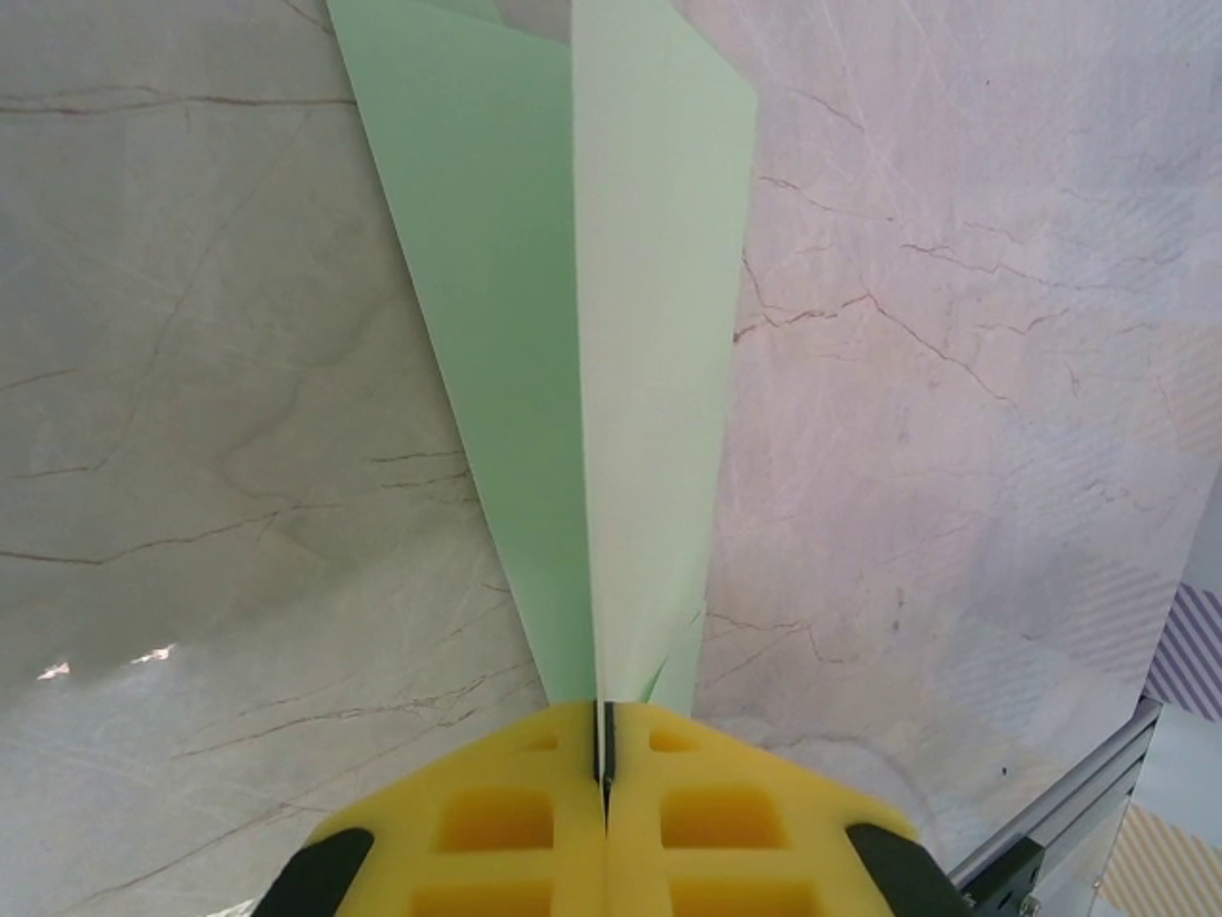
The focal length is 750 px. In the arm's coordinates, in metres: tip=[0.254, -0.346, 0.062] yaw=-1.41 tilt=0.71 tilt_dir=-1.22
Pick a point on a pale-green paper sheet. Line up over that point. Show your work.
Pale-green paper sheet: pixel (464, 96)
Spot straight below the gripper: (435, 610)
Error right in the picture ~ 0.009 m
Error up in the picture ~ 0.078 m
Picture right, in the arm's axes = (cos(yaw), sin(yaw)) = (cos(-1.41), sin(-1.41)) = (0.160, -0.987)
Picture up, in the arm's axes = (-sin(yaw), cos(yaw)) = (0.987, 0.160)
Move = error right * picture right + error up * picture up = 0.009 * (0.160, -0.987) + 0.078 * (0.987, 0.160) = (0.078, 0.004) m
Goal = tip + move = (0.254, -0.346) + (0.078, 0.004) = (0.332, -0.342) m
Length of the move = sqrt(0.078**2 + 0.004**2) = 0.078 m
Lined up before moving (within 0.02 m)? 0.078 >= 0.02, so no
